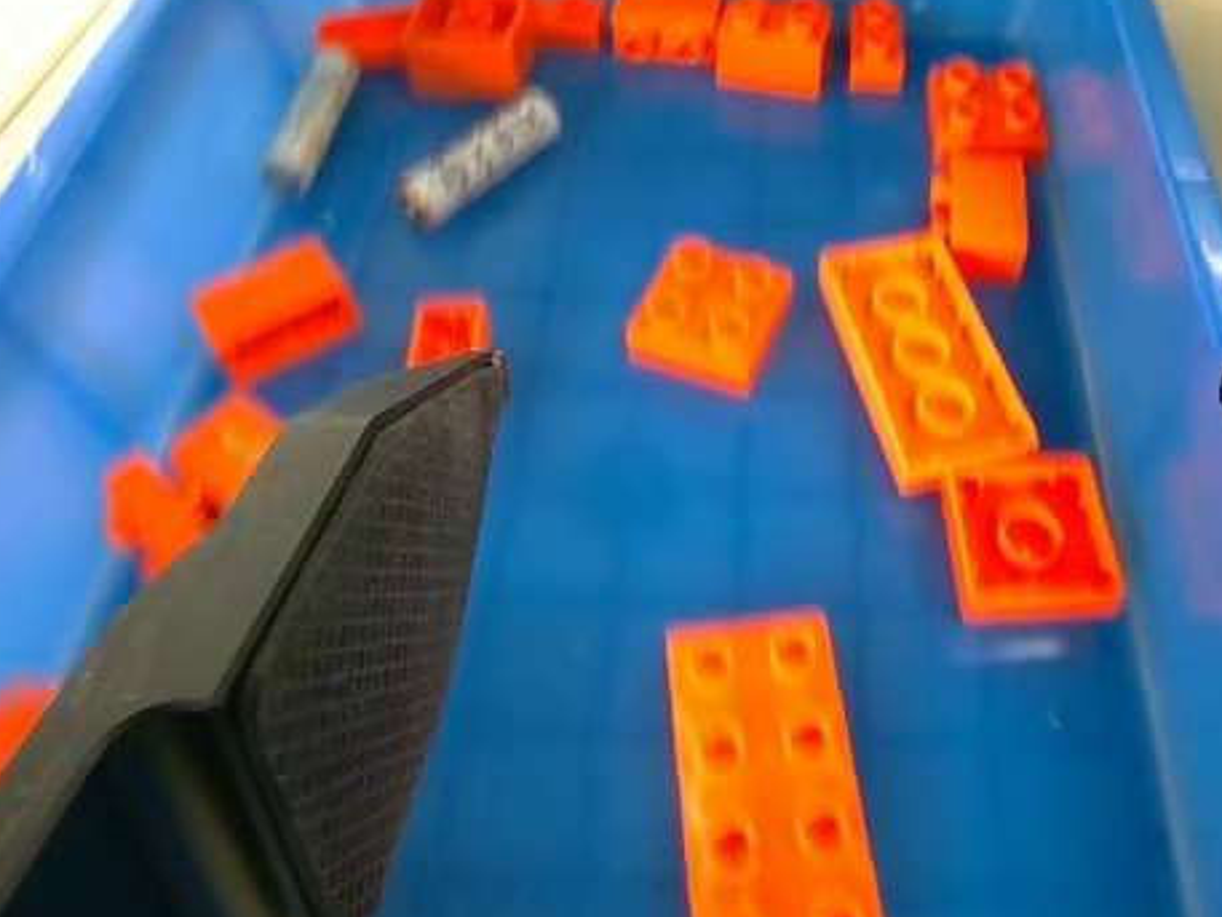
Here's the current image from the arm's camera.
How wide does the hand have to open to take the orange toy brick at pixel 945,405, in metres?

About 0.031 m across.

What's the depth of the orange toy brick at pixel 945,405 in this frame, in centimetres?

It's roughly 22.4 cm from the lens.

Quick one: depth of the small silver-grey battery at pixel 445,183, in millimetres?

The small silver-grey battery at pixel 445,183 sits about 267 mm away.

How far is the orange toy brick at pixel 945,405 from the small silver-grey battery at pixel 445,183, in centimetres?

13.7 cm

